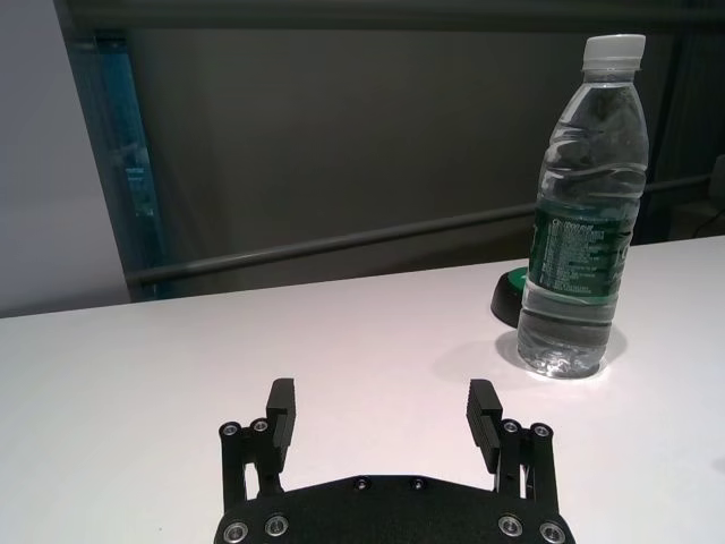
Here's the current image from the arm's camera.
Which is more close to camera, the spot at pixel <683, 180> or the spot at pixel <129, 492>?
=> The spot at pixel <129, 492>
Find which of the spot at pixel <54, 161> and the spot at pixel <116, 134> lies farther from the camera.
=> The spot at pixel <116, 134>
How far off is the spot at pixel <356, 431> from whoever took this picture?
=> 10.9 inches
